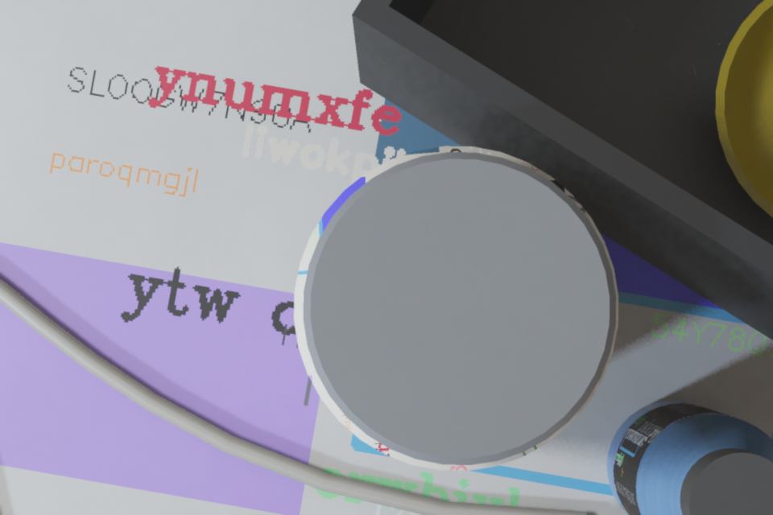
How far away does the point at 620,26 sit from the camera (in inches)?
19.98

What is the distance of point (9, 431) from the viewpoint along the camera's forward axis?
50.6 cm

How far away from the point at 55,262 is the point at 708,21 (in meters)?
0.25

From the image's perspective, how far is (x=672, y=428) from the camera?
440 millimetres

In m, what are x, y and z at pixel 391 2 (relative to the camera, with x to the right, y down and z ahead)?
(0.001, -0.070, 0.391)

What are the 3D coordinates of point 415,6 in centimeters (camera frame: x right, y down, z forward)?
(0.9, -8.0, 45.7)

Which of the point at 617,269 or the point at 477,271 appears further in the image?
the point at 617,269

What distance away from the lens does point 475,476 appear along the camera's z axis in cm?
50.5

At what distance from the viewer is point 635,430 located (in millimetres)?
478

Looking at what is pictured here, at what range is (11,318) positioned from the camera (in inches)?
19.96

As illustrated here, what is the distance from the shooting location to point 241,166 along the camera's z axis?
1.669ft

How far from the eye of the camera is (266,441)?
506 mm

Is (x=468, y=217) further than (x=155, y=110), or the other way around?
(x=155, y=110)

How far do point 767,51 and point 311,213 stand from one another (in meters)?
0.17

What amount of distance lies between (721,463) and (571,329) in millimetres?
74

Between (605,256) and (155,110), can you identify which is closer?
(605,256)

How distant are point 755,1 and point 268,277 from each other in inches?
7.80

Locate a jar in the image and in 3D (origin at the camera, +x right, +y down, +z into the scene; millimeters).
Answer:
(456, 308), at (18, 13, 366)
